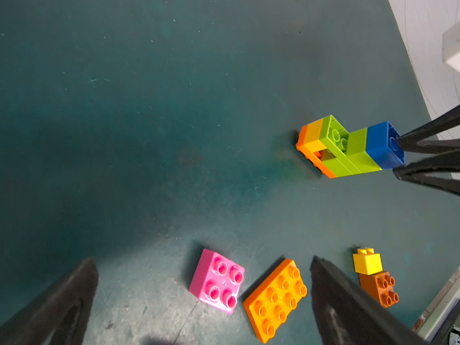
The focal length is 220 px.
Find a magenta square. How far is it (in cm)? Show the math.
Position in the image: (219, 276)
Opposite edges: (195, 272), (239, 289)
Size in the image = √((239 - 195)² + (289 - 272)²) = 47 px
Physical size ≈ 3.6 cm
Depth = focal length × physical size / size in the image = 220 × 3.6 / 47 = 16.9 cm
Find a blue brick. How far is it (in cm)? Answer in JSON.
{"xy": [381, 146], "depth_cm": 20.5}
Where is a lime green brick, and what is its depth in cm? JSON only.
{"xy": [357, 155], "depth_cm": 22.2}
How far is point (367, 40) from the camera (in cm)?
41.5
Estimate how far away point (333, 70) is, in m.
0.335
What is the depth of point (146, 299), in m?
0.153
